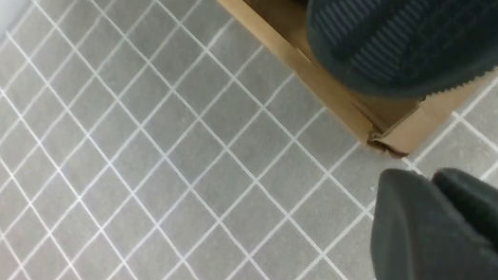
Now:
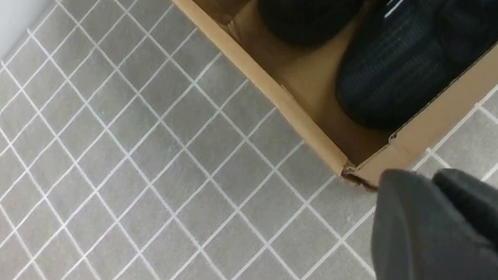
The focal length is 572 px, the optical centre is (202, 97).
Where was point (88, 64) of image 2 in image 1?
[95, 33]
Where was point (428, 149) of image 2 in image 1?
[456, 115]
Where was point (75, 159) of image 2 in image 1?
[87, 131]
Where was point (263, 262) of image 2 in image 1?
[284, 234]
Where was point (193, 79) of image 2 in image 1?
[205, 46]
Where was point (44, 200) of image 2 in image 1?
[58, 173]
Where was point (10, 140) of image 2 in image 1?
[20, 112]
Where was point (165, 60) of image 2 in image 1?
[175, 26]
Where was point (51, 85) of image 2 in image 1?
[59, 55]
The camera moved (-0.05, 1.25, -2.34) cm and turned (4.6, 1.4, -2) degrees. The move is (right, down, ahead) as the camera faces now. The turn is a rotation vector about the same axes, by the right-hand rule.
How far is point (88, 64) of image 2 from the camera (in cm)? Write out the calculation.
Same point in image 1: (95, 33)
Lens distortion: small
With the camera's turn undone = (95, 33) rotated by (-4.6, -1.4, 2) degrees = (83, 75)
Parallax in y = 75 - 64 = 11 px
Pixels from centre = 75 - 97 = -22 px
Depth = (focal length * move down - pixels from centre * move ahead) / parallax = (572 * 1.25 - (-22) * (-2.34)) / 11 = (715 - 51.48) / 11 = 663.52 / 11 = 60.3 cm
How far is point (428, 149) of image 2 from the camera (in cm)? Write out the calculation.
Same point in image 1: (456, 115)
Lens distortion: small
With the camera's turn undone = (456, 115) rotated by (-4.6, -1.4, 2) degrees = (439, 169)
Parallax in y = 169 - 149 = 20 px
Pixels from centre = 169 - 97 = 72 px
Depth = (focal length * move down - pixels from centre * move ahead) / parallax = (572 * 1.25 - 72 * (-2.34)) / 20 = (715 - (-168.48)) / 20 = 883.48 / 20 = 44.2 cm
